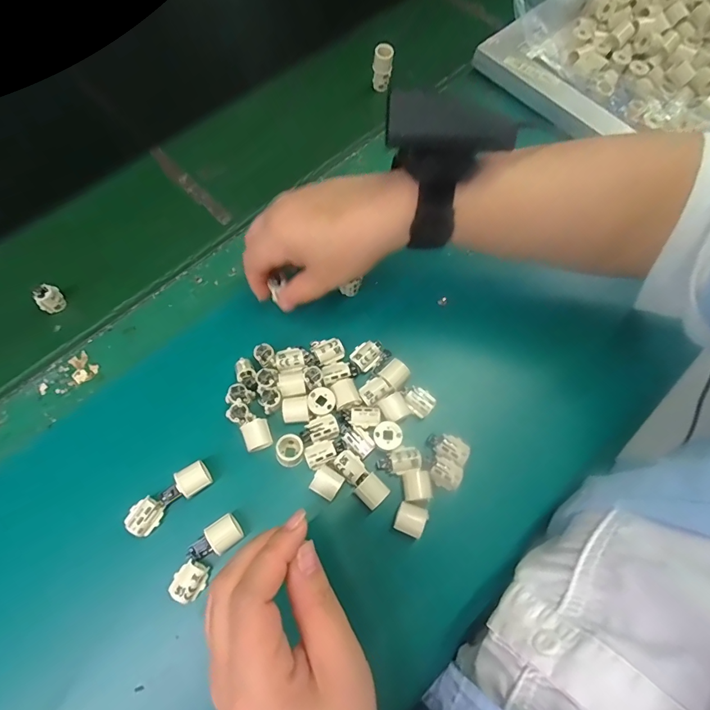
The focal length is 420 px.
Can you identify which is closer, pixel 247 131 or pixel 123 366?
pixel 123 366

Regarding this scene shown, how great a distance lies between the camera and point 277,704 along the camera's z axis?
166mm

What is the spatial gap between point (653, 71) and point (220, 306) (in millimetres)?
505

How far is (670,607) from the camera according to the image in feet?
0.535

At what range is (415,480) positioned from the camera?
11.44 inches

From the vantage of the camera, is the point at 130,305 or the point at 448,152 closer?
the point at 448,152

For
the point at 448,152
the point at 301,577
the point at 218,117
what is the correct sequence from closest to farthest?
the point at 301,577 → the point at 448,152 → the point at 218,117

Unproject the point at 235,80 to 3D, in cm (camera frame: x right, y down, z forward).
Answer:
(-16.9, -39.1, 59.9)

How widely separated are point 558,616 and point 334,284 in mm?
223

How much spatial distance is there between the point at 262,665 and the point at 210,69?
2.254 feet

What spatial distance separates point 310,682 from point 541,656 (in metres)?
0.099

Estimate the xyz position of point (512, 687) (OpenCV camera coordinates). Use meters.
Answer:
(0.068, 0.144, 0.183)

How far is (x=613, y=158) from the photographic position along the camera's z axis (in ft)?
0.770

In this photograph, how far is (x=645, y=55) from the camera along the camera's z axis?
444mm

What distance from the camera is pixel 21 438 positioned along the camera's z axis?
31.4cm

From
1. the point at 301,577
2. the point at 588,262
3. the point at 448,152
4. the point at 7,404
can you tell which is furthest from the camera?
the point at 7,404

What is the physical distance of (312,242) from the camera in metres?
0.274

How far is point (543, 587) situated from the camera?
0.680 feet

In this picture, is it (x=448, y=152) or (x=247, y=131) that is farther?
(x=247, y=131)

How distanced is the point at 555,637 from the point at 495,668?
1.29 inches

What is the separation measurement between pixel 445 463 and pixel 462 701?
13.4cm

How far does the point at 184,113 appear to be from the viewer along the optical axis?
611 mm

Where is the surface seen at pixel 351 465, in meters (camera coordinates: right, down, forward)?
(-0.003, 0.077, 0.295)
